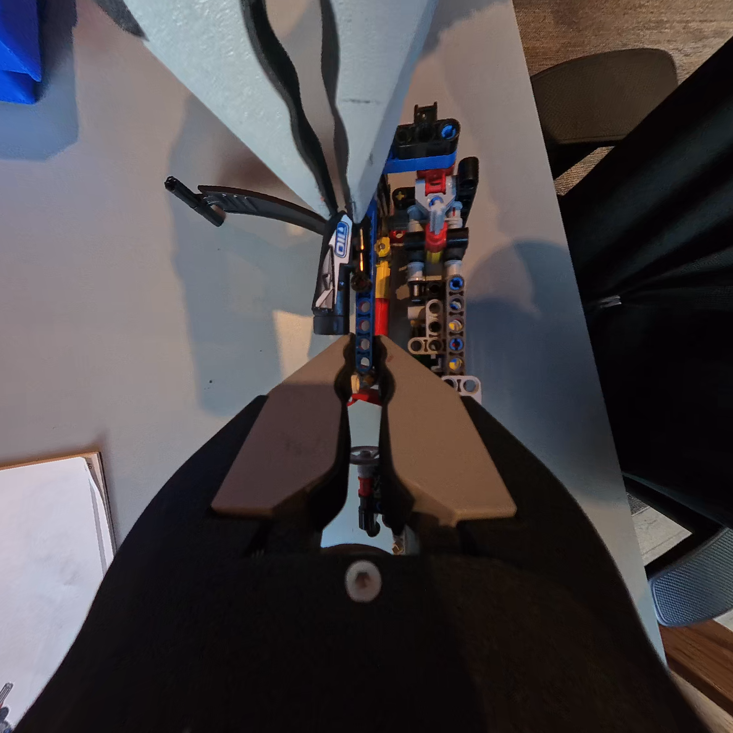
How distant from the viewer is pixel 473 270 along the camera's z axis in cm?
23.4

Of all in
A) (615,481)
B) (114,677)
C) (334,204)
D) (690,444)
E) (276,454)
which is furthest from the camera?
(615,481)

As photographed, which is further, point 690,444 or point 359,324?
point 690,444

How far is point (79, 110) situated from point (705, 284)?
400 mm

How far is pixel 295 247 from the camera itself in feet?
0.67

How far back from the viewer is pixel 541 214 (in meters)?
0.25

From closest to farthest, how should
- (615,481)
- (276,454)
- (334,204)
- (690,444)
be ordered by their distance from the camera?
(276,454)
(334,204)
(690,444)
(615,481)

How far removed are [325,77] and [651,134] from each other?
29.6cm

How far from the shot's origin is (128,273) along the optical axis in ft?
0.59

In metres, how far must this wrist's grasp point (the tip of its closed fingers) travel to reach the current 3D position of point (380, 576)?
0.11

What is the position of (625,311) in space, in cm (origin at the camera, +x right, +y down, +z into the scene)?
(21.1, -4.5, 25.0)

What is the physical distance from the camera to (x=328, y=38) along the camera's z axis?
6.6 cm

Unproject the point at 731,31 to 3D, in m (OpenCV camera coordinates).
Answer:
(1.590, -1.462, 1.340)

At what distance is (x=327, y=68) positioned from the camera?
0.234 ft

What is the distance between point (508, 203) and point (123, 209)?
263 mm

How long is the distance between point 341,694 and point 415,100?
30.0cm

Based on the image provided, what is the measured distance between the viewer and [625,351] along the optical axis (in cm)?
25.5

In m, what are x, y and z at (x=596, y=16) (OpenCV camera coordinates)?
(0.882, -1.342, 1.179)

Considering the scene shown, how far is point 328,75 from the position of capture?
7.2 cm

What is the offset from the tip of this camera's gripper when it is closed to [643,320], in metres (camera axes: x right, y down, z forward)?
(0.216, -0.021, 0.088)

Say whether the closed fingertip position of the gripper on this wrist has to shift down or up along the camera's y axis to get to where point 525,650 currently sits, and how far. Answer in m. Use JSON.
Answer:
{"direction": "down", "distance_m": 0.054}

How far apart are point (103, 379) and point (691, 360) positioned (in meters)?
0.38

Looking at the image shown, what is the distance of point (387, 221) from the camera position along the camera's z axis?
13.7 centimetres

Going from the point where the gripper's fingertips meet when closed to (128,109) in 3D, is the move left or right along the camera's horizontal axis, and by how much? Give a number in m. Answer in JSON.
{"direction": "left", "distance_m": 0.139}

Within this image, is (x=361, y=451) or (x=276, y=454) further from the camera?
(x=361, y=451)

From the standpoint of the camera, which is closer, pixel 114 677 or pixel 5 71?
pixel 114 677

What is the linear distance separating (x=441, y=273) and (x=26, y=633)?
0.28m
